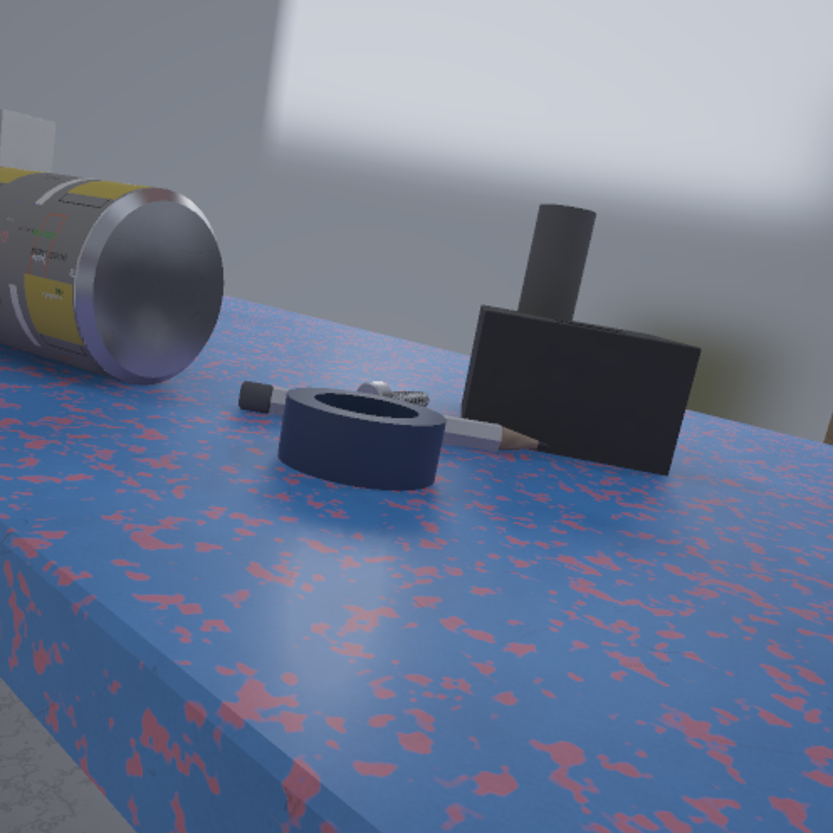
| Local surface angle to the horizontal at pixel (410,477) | 90 deg |
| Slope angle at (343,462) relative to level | 90 deg |
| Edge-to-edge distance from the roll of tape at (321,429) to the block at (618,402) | 6.4 centimeters |
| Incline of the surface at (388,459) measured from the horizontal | 90 deg |
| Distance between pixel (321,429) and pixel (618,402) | 14.4 centimeters |
